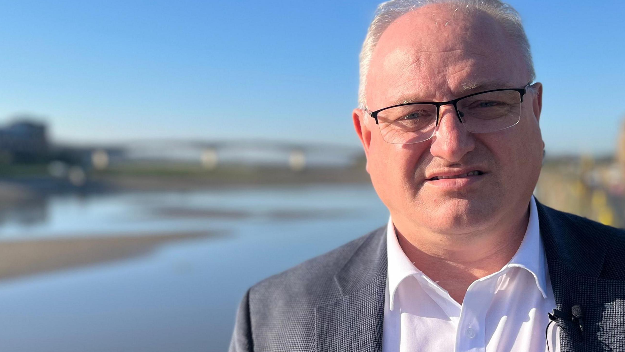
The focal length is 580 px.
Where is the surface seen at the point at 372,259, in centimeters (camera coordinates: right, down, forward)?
(20, 28, 192)

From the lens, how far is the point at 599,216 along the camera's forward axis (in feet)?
41.9

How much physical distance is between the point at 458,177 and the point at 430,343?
0.49m

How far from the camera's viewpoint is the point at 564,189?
22598 millimetres

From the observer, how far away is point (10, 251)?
19.8m

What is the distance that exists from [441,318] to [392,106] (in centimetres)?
64

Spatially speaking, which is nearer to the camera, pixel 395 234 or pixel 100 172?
pixel 395 234

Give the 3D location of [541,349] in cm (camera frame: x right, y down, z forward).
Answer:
(64, 48, 162)

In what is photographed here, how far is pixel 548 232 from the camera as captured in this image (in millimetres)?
1787

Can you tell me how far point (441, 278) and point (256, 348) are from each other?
624mm

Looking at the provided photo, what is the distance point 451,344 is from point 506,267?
0.27m

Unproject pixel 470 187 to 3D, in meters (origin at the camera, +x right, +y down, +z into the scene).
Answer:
(0.44, 0.03, 1.61)

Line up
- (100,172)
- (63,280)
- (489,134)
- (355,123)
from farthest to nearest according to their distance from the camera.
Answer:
(100,172) → (63,280) → (355,123) → (489,134)

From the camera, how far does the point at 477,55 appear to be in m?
1.61

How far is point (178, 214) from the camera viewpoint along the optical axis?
113 ft

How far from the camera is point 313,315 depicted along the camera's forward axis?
183cm

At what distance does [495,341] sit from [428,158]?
54cm

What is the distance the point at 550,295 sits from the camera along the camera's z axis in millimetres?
1692

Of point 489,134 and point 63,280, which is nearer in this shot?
point 489,134

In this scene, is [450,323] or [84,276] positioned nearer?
[450,323]

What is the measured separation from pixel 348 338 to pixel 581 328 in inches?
25.7

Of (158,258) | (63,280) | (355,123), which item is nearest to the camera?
(355,123)

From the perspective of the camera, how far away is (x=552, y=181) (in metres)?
35.1
